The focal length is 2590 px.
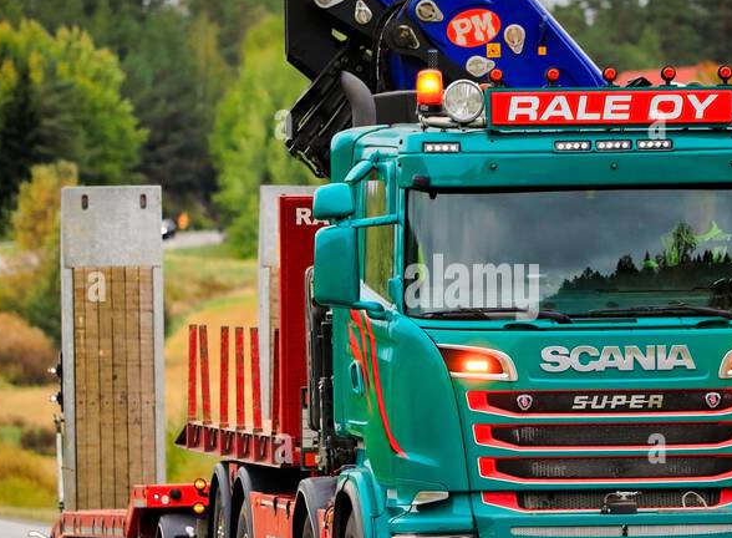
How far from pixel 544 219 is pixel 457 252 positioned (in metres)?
0.57

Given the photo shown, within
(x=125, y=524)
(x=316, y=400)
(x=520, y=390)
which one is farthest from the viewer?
(x=125, y=524)

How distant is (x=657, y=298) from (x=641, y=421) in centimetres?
76

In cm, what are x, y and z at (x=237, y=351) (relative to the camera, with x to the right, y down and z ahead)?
(-105, 68, 2122)

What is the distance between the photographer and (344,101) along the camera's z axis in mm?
20463

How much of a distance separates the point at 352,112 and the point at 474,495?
5276 millimetres

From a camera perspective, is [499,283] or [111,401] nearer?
[499,283]

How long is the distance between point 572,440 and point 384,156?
2.26 meters

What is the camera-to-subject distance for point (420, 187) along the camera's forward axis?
15.9 meters

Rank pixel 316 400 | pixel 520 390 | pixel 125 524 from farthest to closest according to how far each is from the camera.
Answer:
pixel 125 524 > pixel 316 400 > pixel 520 390

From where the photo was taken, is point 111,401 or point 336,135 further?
point 111,401

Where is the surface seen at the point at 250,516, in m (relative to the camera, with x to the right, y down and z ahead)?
(-0.90, 1.92, 20.18)

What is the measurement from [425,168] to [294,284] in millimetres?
3235

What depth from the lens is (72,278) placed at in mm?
24751

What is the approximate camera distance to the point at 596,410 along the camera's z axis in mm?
15415

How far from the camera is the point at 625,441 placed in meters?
15.5

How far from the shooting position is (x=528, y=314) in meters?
15.6

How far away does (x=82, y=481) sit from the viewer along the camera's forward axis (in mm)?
25584

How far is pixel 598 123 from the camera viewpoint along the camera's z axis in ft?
52.5

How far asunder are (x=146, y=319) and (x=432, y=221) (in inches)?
371

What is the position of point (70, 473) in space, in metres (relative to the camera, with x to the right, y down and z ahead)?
(-2.92, 2.02, 25.69)

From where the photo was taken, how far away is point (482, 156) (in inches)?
625
